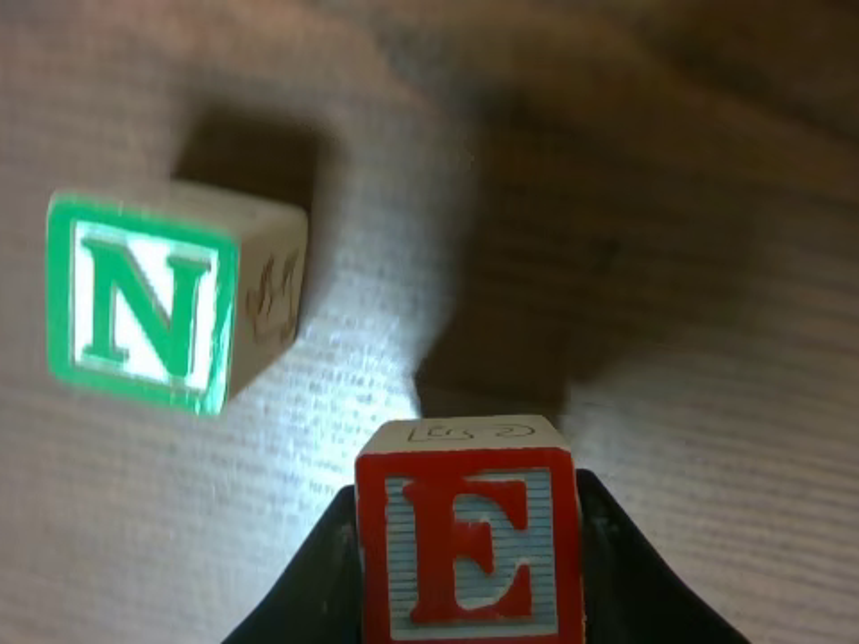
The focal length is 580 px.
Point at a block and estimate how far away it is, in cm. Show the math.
Position in the image: (466, 480)
Edges: (360, 537), (578, 527)
Apparent size = sqrt((578 - 360)^2 + (537 - 527)^2) = 218 px
True size ≈ 2.9 cm
Depth = focal length * true size / apparent size = 580 * 2.9 / 218 = 7.7 cm
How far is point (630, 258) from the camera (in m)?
0.108
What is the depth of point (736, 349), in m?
0.110
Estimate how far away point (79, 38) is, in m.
0.107
